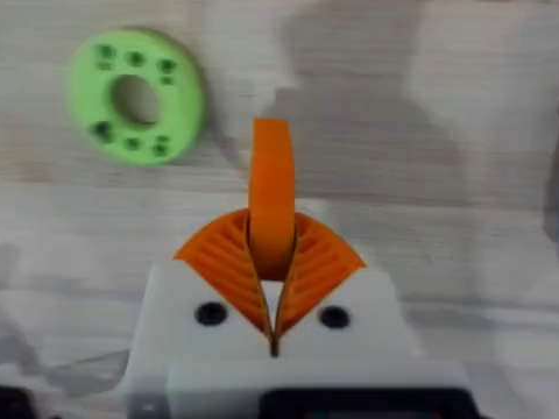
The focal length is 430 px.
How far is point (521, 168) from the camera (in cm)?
30.0
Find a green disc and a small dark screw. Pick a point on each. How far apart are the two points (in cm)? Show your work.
Green disc: pixel (124, 52), depth: about 26.6 cm
Small dark screw: pixel (335, 321), depth: about 13.1 cm
Offset across the image: about 17.0 cm
Depth offset = 26.6 - 13.1 = 13.5 cm
Distance = sqrt(offset across the image^2 + depth offset^2) = sqrt(17.0^2 + 13.5^2) = 21.7 cm
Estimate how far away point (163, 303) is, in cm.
14.0
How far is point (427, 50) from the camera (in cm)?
27.0
